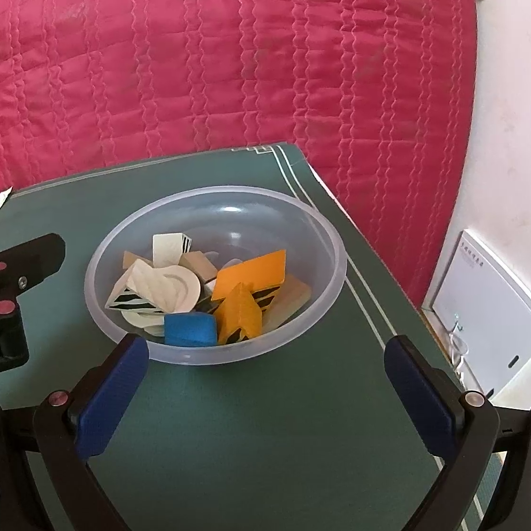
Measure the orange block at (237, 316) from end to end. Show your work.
Real size ≈ 3.3 cm
Opposite edges: (234, 287), (241, 340)
Apparent size = √((241 − 234)² + (340 − 287)²) = 53 px
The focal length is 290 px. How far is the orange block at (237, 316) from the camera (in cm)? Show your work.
Depth = focal length × real size / apparent size = 290 × 3.3 / 53 = 18.1 cm
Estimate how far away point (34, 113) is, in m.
0.415
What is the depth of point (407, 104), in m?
0.533
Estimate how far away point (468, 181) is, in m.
0.652
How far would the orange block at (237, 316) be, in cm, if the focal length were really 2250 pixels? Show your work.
Depth = focal length × real size / apparent size = 2250 × 3.3 / 53 = 140.1 cm
